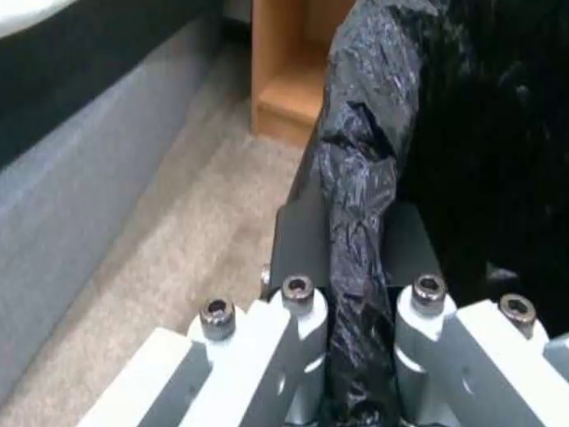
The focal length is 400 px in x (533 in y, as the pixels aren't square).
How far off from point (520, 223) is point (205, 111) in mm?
797

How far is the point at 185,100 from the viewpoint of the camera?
88.0cm

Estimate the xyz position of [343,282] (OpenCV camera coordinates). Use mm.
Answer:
(14, 12, 98)

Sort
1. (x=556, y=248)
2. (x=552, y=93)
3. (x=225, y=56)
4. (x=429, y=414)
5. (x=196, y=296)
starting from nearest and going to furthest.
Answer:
(x=429, y=414) < (x=552, y=93) < (x=556, y=248) < (x=196, y=296) < (x=225, y=56)

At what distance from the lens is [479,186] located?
0.650ft

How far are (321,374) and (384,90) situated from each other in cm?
6.7

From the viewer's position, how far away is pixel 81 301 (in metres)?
0.592

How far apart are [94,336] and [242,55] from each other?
28.50 inches

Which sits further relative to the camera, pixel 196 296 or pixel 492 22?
pixel 196 296

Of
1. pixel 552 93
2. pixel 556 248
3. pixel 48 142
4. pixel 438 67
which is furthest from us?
pixel 48 142

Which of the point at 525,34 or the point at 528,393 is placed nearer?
the point at 528,393

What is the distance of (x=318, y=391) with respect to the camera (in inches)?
3.80

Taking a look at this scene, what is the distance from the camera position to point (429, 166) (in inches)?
7.11

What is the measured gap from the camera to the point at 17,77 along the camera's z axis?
0.424m

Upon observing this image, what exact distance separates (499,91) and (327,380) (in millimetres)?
134

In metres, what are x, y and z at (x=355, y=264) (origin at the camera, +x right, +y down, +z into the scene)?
(0.018, 0.009, 0.100)

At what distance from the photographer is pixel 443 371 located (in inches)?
3.38

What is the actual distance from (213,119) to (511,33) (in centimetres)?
78.9

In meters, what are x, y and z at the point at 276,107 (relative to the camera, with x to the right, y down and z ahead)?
(-0.016, -0.167, 0.839)

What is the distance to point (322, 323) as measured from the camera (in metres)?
0.093

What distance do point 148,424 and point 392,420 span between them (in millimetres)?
53

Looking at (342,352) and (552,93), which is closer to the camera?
(342,352)

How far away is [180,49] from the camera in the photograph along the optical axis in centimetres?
81.2
